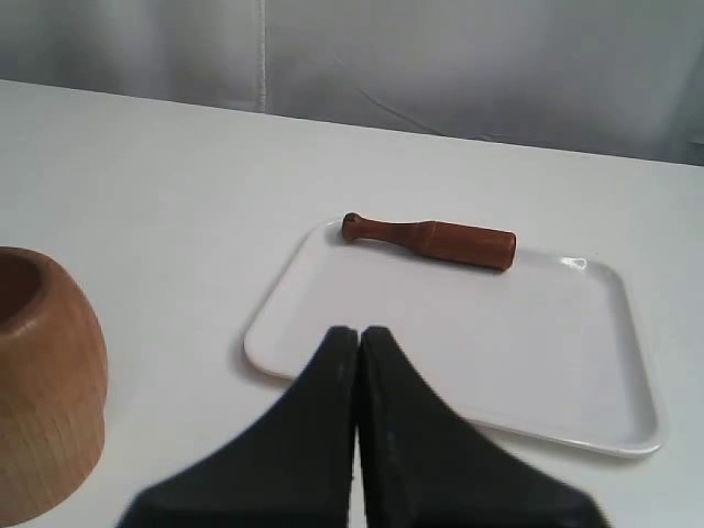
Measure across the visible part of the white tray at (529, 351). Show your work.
Physical size ~ 26.6 cm
Opposite edges: (279, 282), (647, 368)
Size in the image = sqrt((647 - 279)**2 + (368 - 282)**2) = 378 px
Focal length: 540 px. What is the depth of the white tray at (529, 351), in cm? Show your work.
Distance = focal length * physical size / size in the image = 540 * 26.6 / 378 = 38.0 cm
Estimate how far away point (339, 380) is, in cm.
9.1
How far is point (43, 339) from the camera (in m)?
0.23
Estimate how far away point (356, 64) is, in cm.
80.5
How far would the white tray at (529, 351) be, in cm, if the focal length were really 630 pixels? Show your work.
Distance = focal length * physical size / size in the image = 630 * 26.6 / 378 = 44.3 cm
